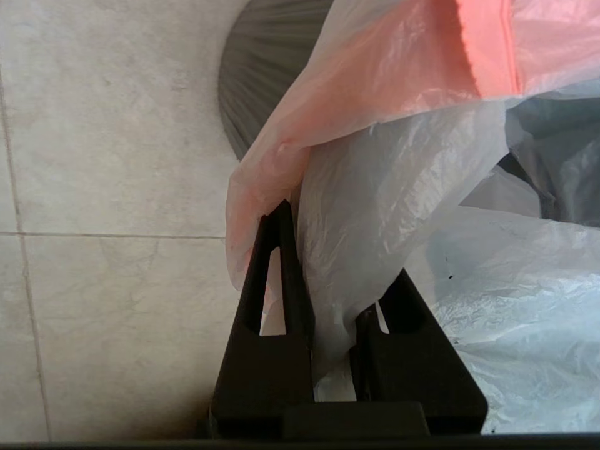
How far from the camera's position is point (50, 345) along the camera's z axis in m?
0.40

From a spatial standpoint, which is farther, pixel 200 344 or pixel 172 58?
pixel 200 344

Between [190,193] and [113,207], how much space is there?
2.72 inches

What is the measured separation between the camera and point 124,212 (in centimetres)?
36.0

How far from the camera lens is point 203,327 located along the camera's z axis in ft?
1.49

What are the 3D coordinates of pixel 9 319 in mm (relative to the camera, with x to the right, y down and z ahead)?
(-281, 92, 376)

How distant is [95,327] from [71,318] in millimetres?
25

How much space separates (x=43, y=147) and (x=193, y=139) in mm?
118

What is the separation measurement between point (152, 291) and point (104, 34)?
239 mm

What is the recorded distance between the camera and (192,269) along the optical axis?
0.41 meters

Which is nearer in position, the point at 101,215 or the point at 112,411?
the point at 101,215

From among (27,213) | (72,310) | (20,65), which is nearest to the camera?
(20,65)

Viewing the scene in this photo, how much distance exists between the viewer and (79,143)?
320mm

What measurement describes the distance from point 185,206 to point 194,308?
0.12 meters

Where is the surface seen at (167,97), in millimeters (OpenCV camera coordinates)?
(-108, -104, 325)

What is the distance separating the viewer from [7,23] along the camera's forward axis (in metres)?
0.27

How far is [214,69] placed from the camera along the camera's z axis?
326mm

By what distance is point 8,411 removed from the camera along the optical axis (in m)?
0.43

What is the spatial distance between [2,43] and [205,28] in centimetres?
14.2

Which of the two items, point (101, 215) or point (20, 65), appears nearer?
point (20, 65)

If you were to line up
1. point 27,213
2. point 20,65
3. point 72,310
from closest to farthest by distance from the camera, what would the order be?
point 20,65
point 27,213
point 72,310

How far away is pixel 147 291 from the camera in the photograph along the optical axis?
16.01 inches

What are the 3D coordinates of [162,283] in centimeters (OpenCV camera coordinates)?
(-14.0, 5.9, 40.7)
